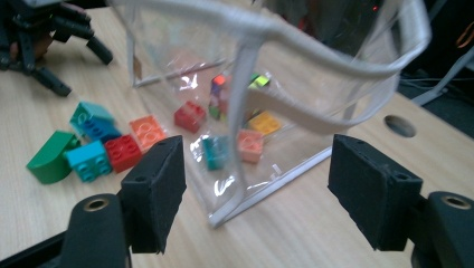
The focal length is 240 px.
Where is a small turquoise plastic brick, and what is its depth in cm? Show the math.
Pixel: (87, 159)
Edge pixels: (82, 146), (96, 177)
Apparent size = sqrt((96 - 82)^2 + (177 - 146)^2) = 34 px
Physical size: about 3.5 cm
Distance = focal length * physical size / apparent size = 240 * 3.5 / 34 = 24.7 cm
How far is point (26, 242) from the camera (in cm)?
20.9
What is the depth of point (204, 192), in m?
0.263
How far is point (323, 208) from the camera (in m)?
0.269
